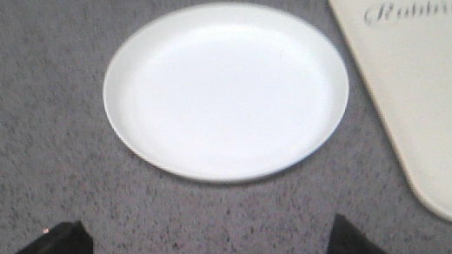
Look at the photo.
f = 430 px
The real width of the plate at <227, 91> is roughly 18.2 cm.
